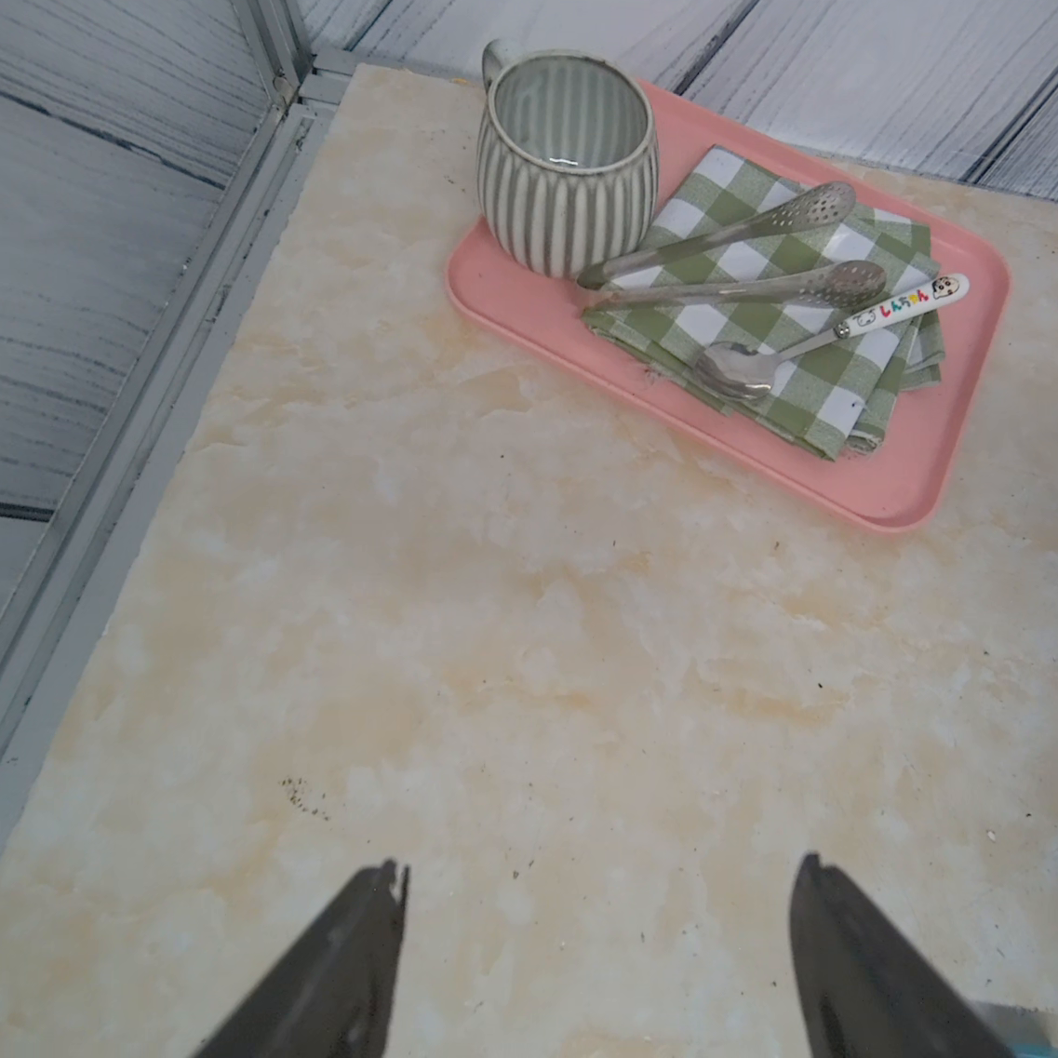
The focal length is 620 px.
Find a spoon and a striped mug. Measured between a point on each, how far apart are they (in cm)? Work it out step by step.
Spoon: at (817, 207), depth: about 37.9 cm
Striped mug: at (575, 106), depth: about 35.7 cm
Offset in the image plane: about 15.3 cm
Depth offset = 37.9 - 35.7 = 2.2 cm
Distance = sqrt(offset in the image plane^2 + depth offset^2) = sqrt(15.3^2 + 2.2^2) = 15.5 cm
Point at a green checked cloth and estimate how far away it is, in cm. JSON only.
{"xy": [830, 408], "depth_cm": 34.3}
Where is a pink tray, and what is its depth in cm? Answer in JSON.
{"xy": [879, 489], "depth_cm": 34.3}
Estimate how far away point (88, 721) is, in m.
0.281
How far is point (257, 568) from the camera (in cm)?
31.0
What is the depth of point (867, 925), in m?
0.077
